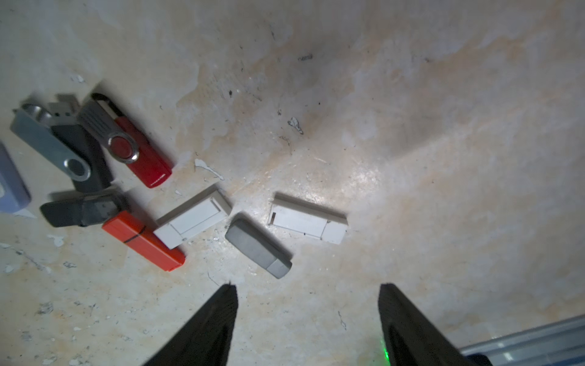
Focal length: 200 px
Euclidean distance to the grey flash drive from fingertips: 2.5 inches.
